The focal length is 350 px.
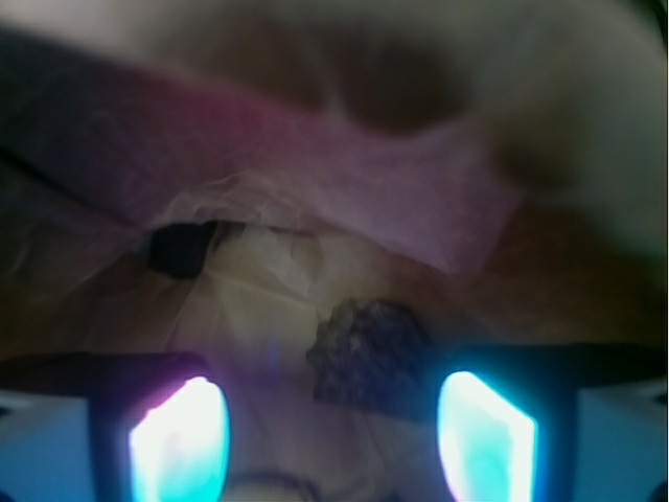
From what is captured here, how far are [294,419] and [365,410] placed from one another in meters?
0.022

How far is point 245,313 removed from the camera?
0.113 metres

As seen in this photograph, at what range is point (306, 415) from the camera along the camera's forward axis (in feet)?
0.342

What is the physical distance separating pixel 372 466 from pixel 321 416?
2.1 cm

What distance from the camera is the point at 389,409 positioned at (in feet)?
0.344

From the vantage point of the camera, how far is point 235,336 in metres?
0.111

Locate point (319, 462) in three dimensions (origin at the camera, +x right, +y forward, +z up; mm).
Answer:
(0, 101, -62)

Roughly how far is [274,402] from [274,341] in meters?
0.018

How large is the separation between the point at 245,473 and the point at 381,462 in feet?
0.133

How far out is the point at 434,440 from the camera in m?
0.103

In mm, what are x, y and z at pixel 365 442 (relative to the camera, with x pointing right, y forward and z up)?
(14, 102, -57)

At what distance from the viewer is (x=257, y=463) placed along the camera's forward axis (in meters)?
0.100

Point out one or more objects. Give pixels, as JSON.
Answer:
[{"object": "rock", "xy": [369, 355]}]

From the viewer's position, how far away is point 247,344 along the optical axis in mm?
110

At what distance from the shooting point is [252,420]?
0.103 meters
